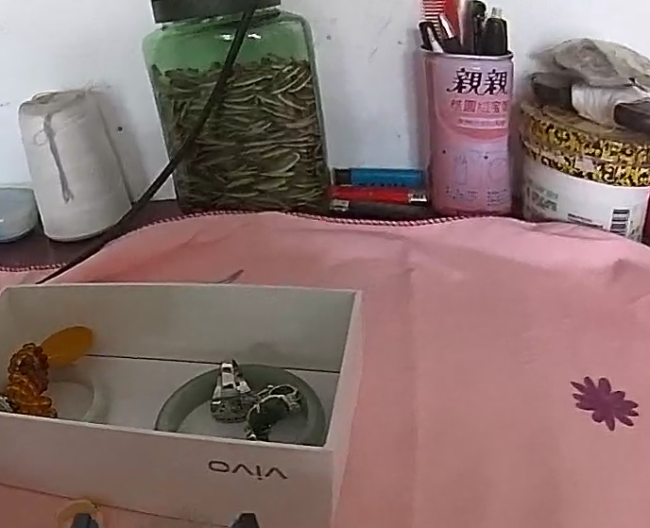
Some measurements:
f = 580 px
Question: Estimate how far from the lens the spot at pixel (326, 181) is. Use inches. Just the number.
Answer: 15.9

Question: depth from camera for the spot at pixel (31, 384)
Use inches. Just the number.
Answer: 9.1

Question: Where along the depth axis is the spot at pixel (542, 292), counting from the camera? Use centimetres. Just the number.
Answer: 32.4

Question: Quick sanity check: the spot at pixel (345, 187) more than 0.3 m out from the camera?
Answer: yes

